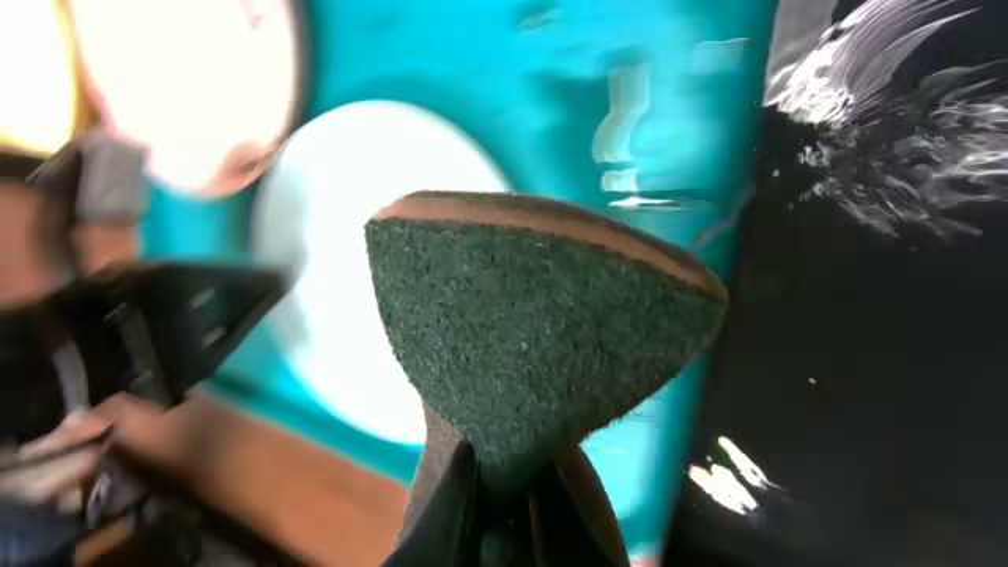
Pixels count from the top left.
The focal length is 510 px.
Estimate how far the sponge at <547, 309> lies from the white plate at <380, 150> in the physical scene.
Around 228 millimeters

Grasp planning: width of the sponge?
Around 41 millimeters

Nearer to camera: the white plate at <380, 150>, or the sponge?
The sponge

